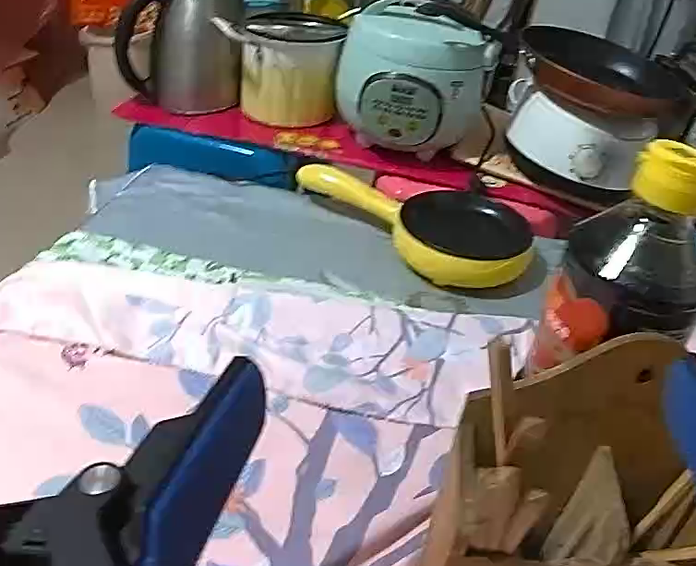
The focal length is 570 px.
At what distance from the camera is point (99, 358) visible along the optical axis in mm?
430

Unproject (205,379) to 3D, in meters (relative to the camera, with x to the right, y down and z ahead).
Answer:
(-0.112, 0.076, 0.430)

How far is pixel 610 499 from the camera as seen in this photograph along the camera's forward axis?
0.221 m

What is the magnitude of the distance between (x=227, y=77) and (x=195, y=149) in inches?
5.12

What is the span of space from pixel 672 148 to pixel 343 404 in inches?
11.64

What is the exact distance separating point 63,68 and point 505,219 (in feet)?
6.225

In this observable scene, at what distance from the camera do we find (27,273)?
48.6 cm

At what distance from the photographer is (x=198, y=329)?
462 mm

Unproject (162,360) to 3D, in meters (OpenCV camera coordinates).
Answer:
(-0.151, 0.064, 0.439)

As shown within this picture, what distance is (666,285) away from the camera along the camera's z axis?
21.7 centimetres

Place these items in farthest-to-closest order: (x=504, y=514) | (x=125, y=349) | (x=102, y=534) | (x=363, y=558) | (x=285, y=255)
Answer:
1. (x=285, y=255)
2. (x=125, y=349)
3. (x=363, y=558)
4. (x=504, y=514)
5. (x=102, y=534)

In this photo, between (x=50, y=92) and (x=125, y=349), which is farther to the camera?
(x=50, y=92)

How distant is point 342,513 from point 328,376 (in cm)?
12.3

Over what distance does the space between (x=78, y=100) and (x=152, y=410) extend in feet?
6.107

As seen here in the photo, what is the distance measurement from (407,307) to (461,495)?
31.0cm

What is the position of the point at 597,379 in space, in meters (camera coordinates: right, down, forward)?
(0.105, 0.044, 0.226)

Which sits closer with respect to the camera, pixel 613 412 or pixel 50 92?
pixel 613 412

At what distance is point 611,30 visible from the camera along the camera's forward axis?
1.838 m

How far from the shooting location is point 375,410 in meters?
0.420

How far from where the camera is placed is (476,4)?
1.990 m

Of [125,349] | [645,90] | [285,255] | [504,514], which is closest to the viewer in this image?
[504,514]

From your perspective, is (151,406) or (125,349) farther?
(125,349)

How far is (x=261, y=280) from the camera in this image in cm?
53.9
